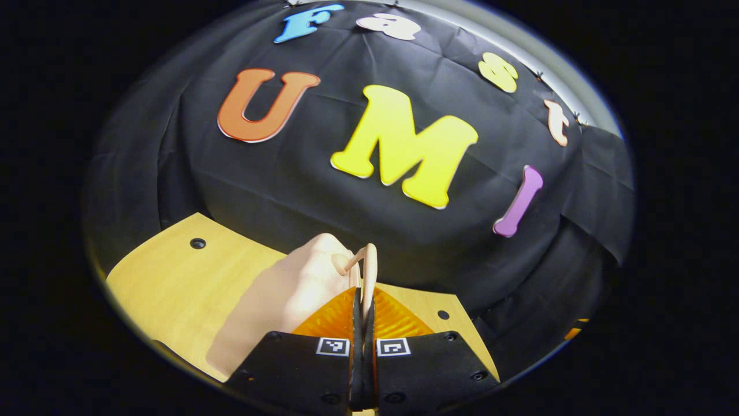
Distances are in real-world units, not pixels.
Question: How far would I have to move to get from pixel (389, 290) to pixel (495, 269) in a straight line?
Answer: 46.5cm

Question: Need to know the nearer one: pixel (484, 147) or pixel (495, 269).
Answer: Pixel (484, 147)

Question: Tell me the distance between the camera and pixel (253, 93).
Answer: 32.4cm

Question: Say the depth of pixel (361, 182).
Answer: 43.2cm

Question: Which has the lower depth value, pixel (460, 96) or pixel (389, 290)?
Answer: Pixel (460, 96)

